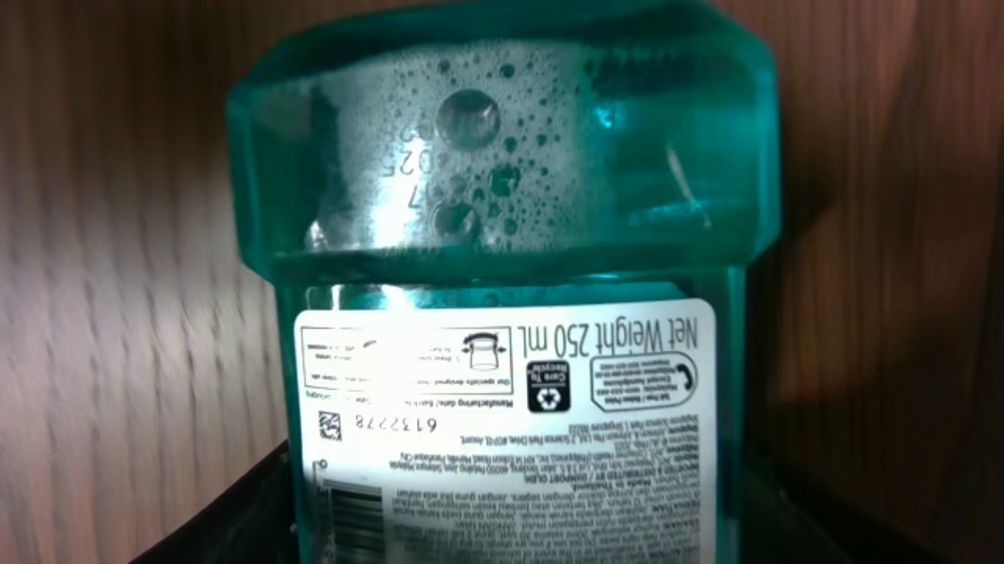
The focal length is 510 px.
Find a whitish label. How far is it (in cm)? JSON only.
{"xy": [510, 423], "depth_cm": 6.0}
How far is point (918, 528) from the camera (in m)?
0.091
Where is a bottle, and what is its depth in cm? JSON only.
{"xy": [504, 155], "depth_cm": 5.9}
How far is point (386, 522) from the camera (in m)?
0.062
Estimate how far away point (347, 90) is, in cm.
6.2
